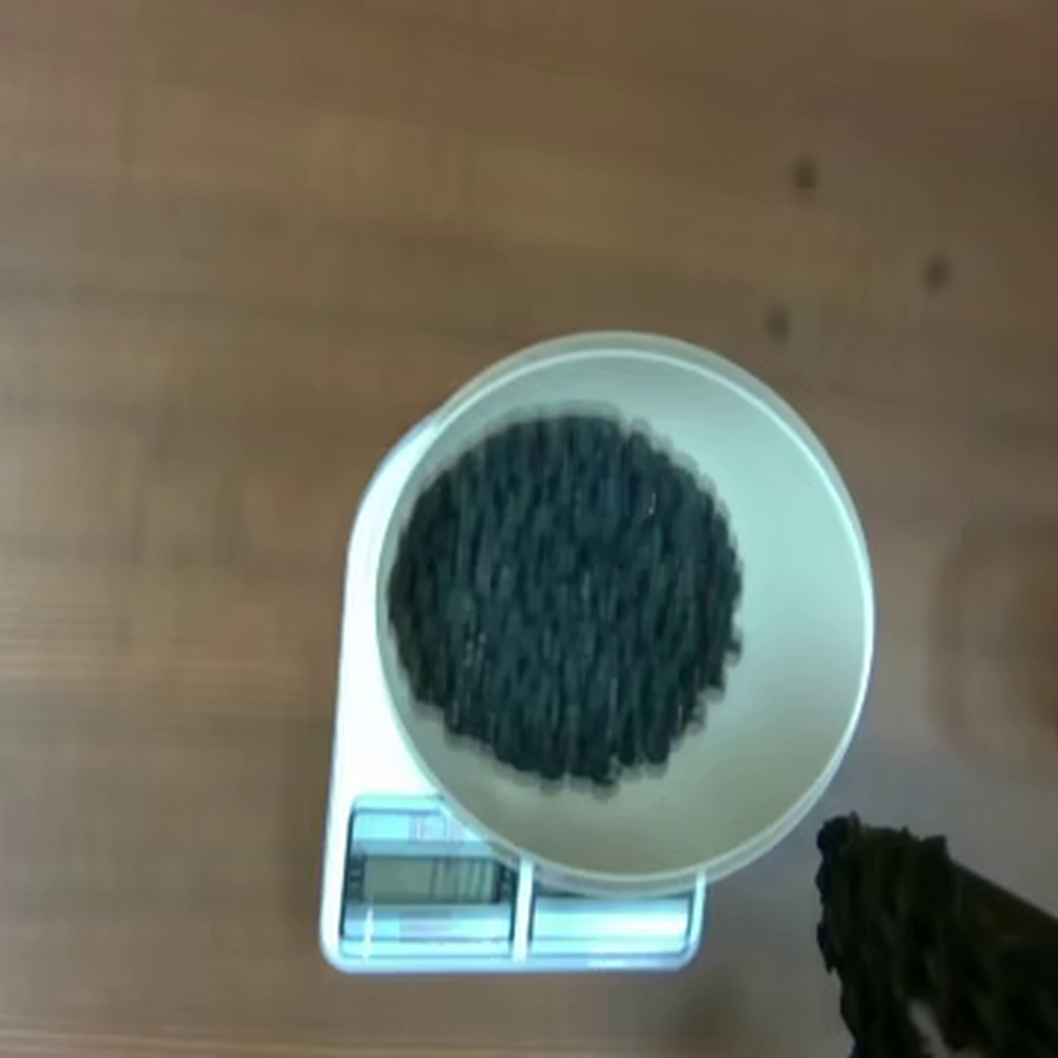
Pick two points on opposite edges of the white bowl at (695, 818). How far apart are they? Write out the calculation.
Real size ≈ 16.9 cm
Edges: (624, 333), (624, 891)
Size in the image = 891 - 333 = 558 px
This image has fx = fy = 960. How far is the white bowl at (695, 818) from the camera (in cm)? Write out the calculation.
Depth = focal length * real size / size in the image = 960 * 16.9 / 558 = 29.1 cm
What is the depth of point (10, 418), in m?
0.36
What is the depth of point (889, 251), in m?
0.44
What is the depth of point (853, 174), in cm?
44.2
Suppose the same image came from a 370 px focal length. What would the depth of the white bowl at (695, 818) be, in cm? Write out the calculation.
Depth = focal length * real size / size in the image = 370 * 16.9 / 558 = 11.2 cm
